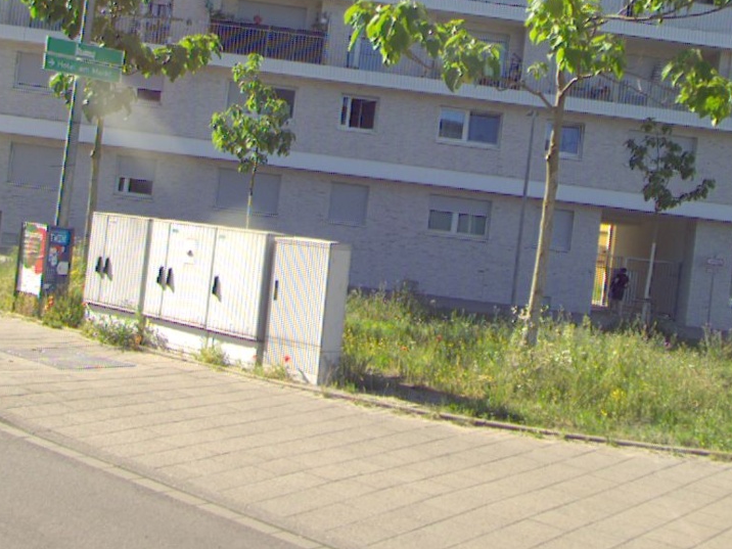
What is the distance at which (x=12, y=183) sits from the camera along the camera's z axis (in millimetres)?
34940

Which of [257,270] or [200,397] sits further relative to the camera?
[257,270]

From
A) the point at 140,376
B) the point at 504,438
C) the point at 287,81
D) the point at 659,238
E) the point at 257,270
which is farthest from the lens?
the point at 659,238

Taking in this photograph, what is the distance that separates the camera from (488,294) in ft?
118

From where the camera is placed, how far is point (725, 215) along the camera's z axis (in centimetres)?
3570

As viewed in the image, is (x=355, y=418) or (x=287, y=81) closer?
(x=355, y=418)

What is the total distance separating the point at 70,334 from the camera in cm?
1186

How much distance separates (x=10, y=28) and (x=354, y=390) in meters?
28.2

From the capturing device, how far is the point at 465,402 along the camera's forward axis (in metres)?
9.39

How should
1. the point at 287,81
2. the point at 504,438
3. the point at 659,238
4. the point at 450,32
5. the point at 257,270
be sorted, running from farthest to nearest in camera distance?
the point at 659,238 > the point at 287,81 > the point at 450,32 > the point at 257,270 > the point at 504,438

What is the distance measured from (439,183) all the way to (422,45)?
24736 mm

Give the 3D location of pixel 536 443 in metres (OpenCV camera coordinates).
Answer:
(1.39, 1.33, 8.32)

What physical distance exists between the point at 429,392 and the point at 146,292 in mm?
3624

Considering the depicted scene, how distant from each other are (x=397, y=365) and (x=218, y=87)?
79.0ft

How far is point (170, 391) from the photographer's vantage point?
8.98 meters

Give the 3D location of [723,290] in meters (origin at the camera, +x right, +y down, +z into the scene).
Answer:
(12.80, 0.54, 36.32)

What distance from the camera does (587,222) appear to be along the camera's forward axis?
3599 centimetres

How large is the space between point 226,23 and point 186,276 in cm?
2484

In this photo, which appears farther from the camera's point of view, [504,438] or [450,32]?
[450,32]

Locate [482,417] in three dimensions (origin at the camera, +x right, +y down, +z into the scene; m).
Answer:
(1.04, 1.23, 9.06)

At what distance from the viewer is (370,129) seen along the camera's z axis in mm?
37189

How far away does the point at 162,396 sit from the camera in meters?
8.78

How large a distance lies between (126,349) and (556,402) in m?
4.74
